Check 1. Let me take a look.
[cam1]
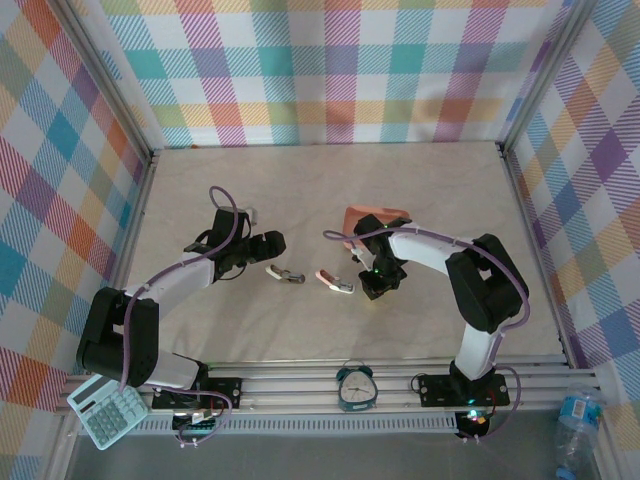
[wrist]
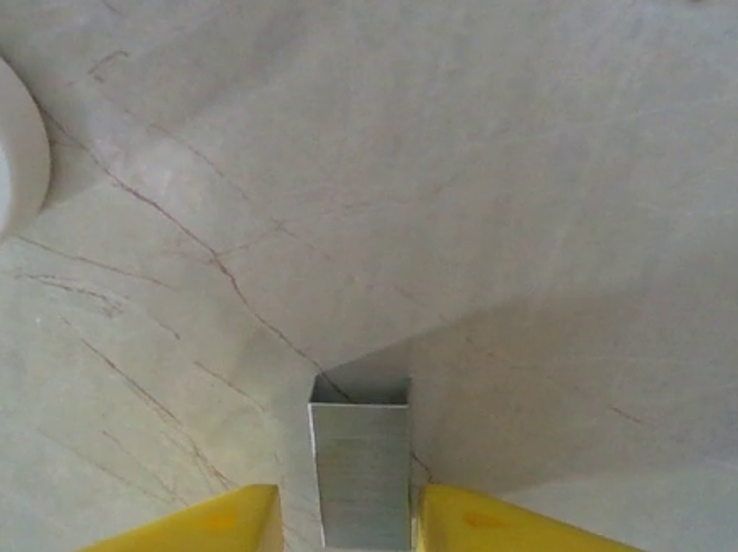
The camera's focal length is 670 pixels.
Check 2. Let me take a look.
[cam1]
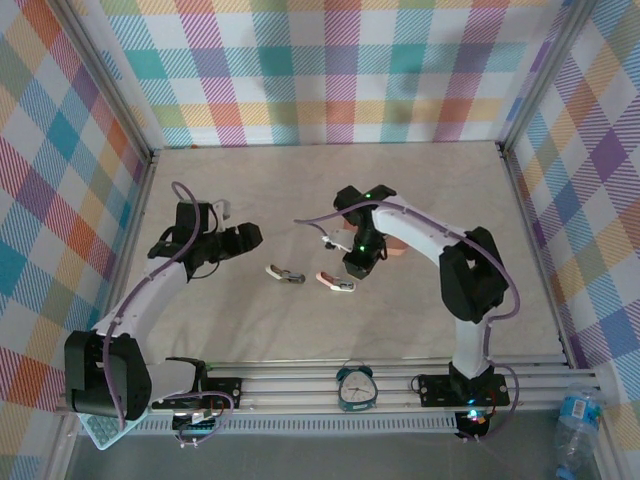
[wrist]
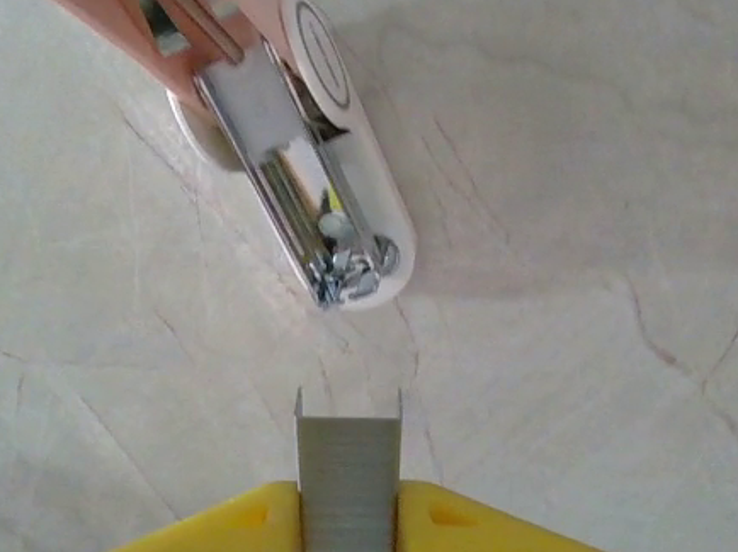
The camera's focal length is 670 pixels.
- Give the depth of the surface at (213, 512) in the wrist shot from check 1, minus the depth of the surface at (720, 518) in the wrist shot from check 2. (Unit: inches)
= -3.6
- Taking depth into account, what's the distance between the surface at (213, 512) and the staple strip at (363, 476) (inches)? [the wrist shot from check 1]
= 0.8
